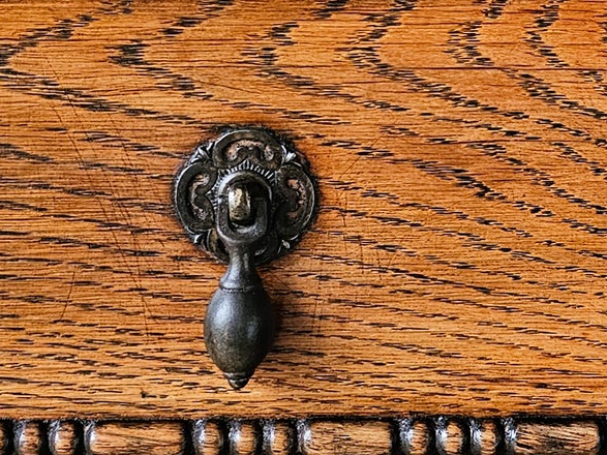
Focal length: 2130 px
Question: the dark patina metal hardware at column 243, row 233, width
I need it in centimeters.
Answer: 3.1 centimeters

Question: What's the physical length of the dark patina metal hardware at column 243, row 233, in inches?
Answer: 2.7 inches

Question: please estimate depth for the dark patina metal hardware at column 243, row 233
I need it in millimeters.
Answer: 563 millimeters

